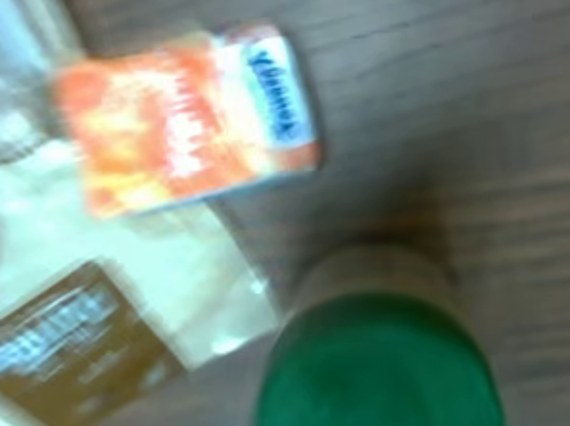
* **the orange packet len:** 7.6 centimeters.
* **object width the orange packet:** 5.0 centimeters.
